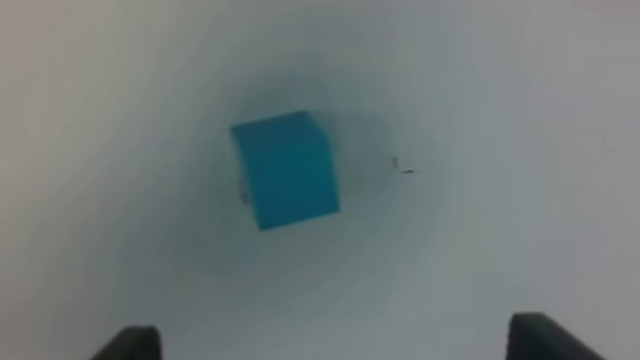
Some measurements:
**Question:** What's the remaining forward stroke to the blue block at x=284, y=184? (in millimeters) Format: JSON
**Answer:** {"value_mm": 178}

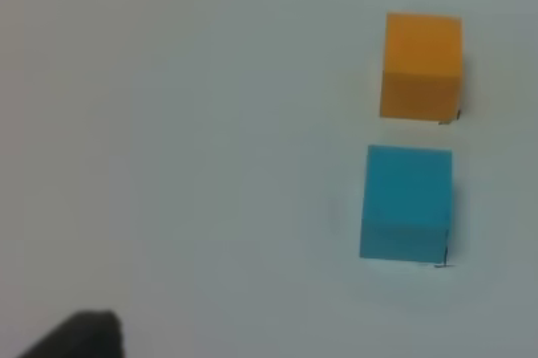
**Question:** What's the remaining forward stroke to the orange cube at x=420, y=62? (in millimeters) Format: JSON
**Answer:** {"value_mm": 293}

